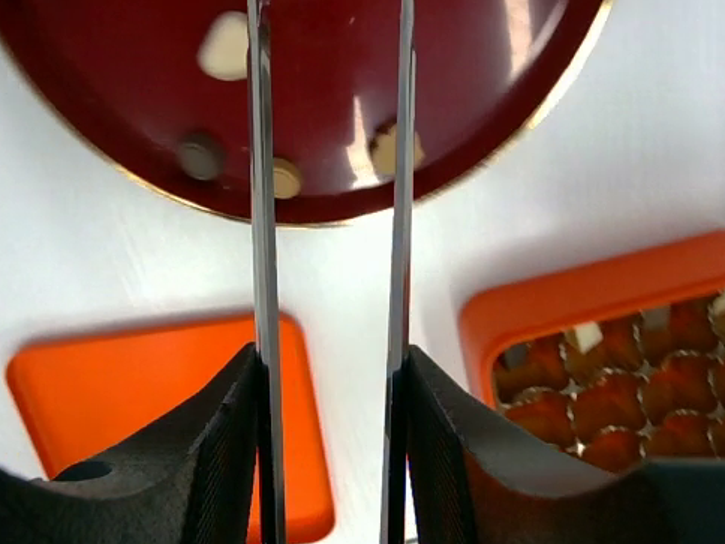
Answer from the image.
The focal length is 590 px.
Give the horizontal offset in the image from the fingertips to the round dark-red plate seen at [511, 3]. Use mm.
88 mm right
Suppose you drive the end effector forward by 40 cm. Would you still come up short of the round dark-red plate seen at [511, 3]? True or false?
False
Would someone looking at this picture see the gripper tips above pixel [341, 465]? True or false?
True
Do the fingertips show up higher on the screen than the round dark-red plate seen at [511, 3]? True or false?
False
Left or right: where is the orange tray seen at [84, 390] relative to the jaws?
Left
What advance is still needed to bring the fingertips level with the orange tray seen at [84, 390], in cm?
10.9 cm
